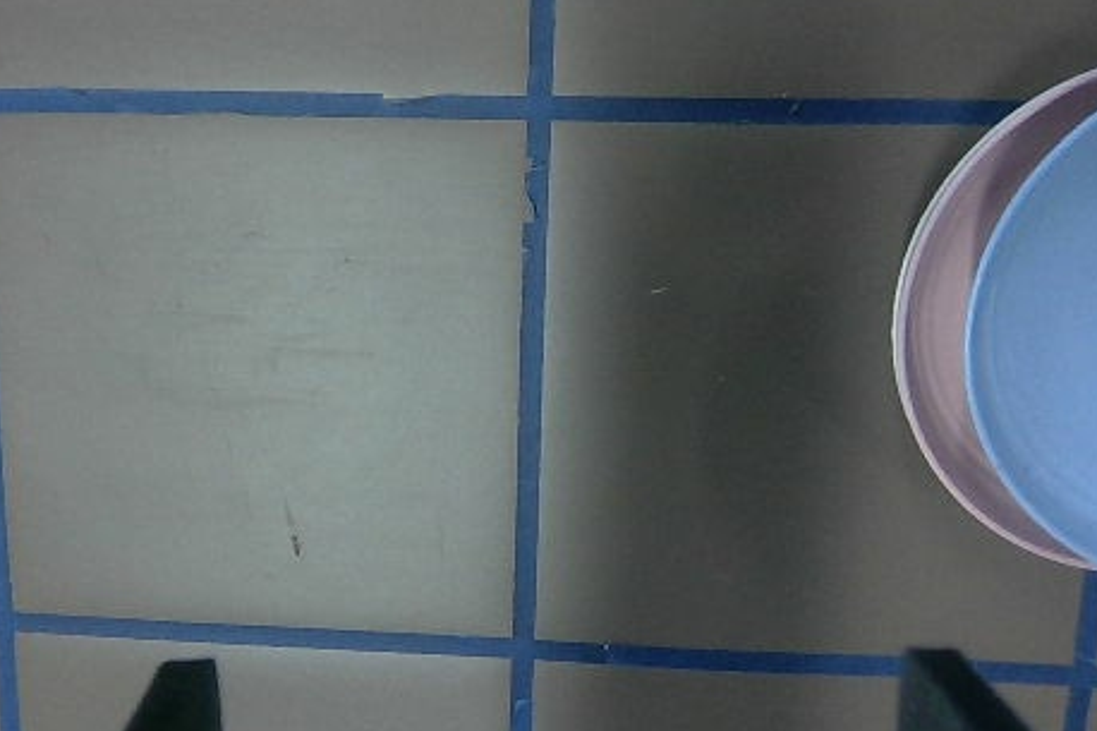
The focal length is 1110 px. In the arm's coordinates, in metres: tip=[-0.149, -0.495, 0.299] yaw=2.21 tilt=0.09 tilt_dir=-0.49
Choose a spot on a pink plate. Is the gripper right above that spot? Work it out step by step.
Pink plate: at (968, 204)
Going straight down, the gripper lands at: (561, 304)
Offset right in the picture ≈ 0.157 m
Offset up in the picture ≈ 0.042 m
Picture right, in the arm's axes = (cos(yaw), sin(yaw)) = (cos(2.21), sin(2.21)) = (-0.597, 0.803)
Picture up, in the arm's axes = (-sin(yaw), cos(yaw)) = (-0.803, -0.597)
Move = offset right · picture right + offset up · picture up = 0.157 · (-0.597, 0.803) + 0.042 · (-0.803, -0.597) = (-0.127, 0.101) m
Target = tip + move = (-0.149, -0.495) + (-0.127, 0.101) = (-0.276, -0.394) m
Length of the move = √((-0.127)² + 0.101²) = 0.162 m
Lined up (within 0.02 m)? 0.162 ≥ 0.02, so no
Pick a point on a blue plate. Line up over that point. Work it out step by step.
Blue plate: at (1095, 329)
Going straight down, the gripper lands at: (561, 304)
Offset right in the picture ≈ 0.213 m
Offset up in the picture ≈ -0.010 m
Picture right, in the arm's axes = (cos(yaw), sin(yaw)) = (cos(2.21), sin(2.21)) = (-0.597, 0.803)
Picture up, in the arm's axes = (-sin(yaw), cos(yaw)) = (-0.803, -0.597)
Move = offset right · picture right + offset up · picture up = 0.213 · (-0.597, 0.803) + (-0.010) · (-0.803, -0.597) = (-0.119, 0.177) m
Target = tip + move = (-0.149, -0.495) + (-0.119, 0.177) = (-0.268, -0.318) m
Length of the move = √((-0.119)² + 0.177²) = 0.213 m
Lined up before the move (within 0.02 m)? 0.213 ≥ 0.02, so no
